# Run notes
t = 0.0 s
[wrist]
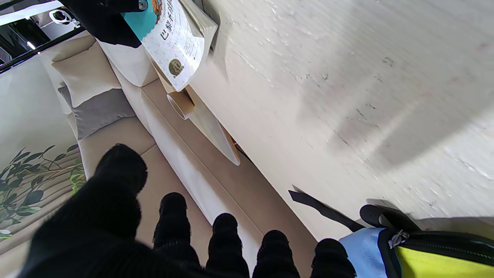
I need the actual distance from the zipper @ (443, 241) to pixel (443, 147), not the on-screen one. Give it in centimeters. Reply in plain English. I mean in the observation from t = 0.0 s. approx 7.1 cm
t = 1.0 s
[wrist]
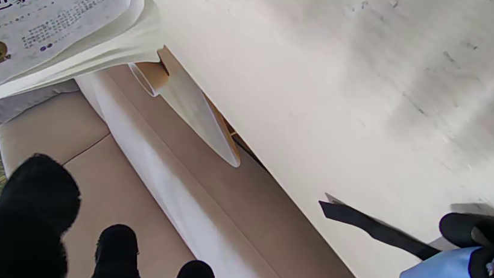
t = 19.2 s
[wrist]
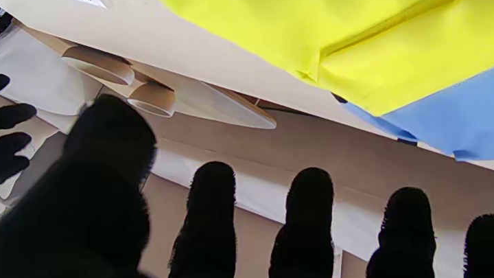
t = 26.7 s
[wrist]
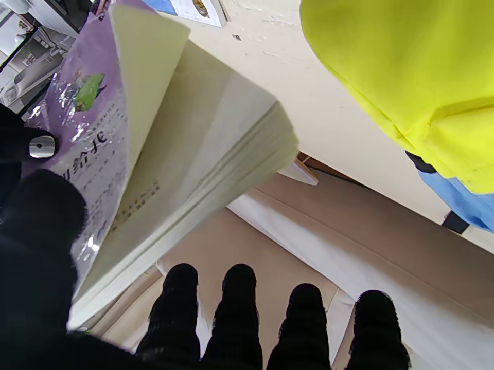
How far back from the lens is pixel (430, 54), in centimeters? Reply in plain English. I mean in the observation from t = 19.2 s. Somewhere near 20.1 cm.
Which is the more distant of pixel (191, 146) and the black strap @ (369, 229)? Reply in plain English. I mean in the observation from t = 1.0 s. Pixel (191, 146) is deeper.
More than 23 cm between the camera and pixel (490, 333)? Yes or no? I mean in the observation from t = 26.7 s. Yes.
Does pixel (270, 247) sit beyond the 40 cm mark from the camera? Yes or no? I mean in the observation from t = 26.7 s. Yes.
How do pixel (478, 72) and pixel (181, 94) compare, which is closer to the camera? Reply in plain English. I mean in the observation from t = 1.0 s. Pixel (478, 72), I think.
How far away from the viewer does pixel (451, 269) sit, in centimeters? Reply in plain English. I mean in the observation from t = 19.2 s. Somewhere near 45.9 cm.
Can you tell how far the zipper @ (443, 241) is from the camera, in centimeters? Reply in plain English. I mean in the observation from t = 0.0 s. 14.0 cm or so.
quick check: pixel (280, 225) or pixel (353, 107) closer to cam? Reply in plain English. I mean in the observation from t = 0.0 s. Looks like pixel (353, 107).
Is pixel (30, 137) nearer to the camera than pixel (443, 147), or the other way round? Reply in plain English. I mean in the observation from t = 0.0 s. Pixel (443, 147) is closer.
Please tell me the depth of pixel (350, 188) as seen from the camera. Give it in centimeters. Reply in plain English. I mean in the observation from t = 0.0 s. 22.8 cm, roughly.
